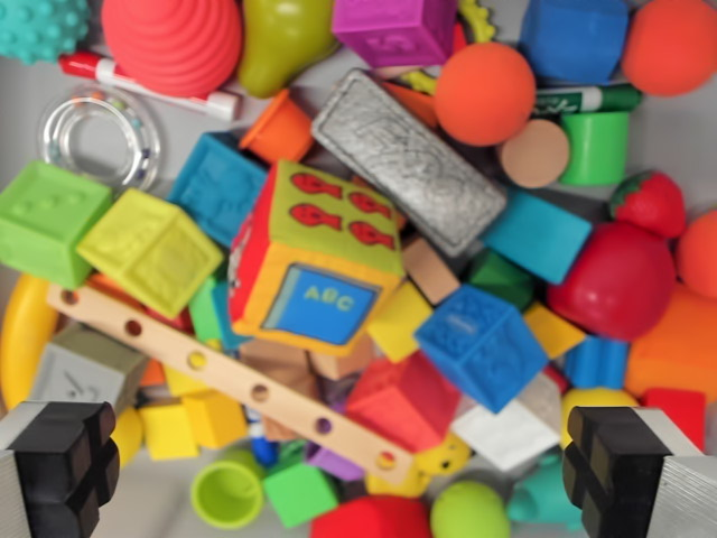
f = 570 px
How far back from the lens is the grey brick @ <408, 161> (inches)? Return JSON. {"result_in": 13.8}
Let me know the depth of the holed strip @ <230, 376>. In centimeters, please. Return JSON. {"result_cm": 39.7}
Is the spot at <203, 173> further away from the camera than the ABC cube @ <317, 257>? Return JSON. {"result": true}
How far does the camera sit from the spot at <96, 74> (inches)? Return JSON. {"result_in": 15.4}
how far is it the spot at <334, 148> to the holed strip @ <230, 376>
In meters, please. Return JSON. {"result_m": 0.173}
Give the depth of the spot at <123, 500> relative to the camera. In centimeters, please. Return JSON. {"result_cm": 48.5}
